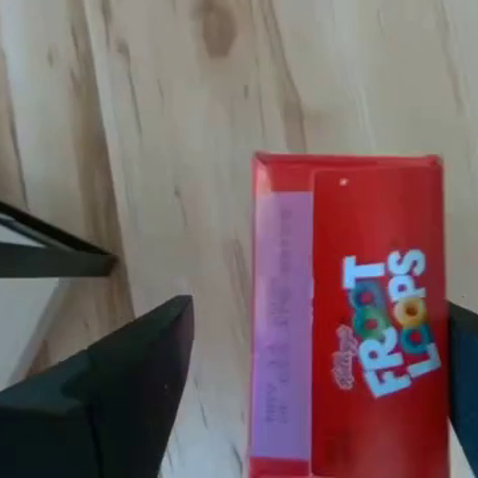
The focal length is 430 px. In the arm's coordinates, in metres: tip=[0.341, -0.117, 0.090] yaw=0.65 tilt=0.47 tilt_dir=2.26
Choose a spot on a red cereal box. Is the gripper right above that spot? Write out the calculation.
Red cereal box: at (348, 393)
Going straight down, the gripper lands at: (313, 318)
Offset right in the picture ≈ 0.006 m
Offset up in the picture ≈ -0.014 m
Picture right, in the arm's axes = (cos(yaw), sin(yaw)) = (cos(0.65), sin(0.65)) = (0.796, 0.605)
Picture up, in the arm's axes = (-sin(yaw), cos(yaw)) = (-0.605, 0.796)
Move = offset right × picture right + offset up × picture up = 0.006 × (0.796, 0.605) + (-0.014) × (-0.605, 0.796) = (0.013, -0.008) m
New position = tip + move = (0.341, -0.117) + (0.013, -0.008) = (0.354, -0.125) m
Length of the move = √(0.013² + (-0.008)²) = 0.015 m
Lined up (within 0.02 m)? 0.015 < 0.02, so yes
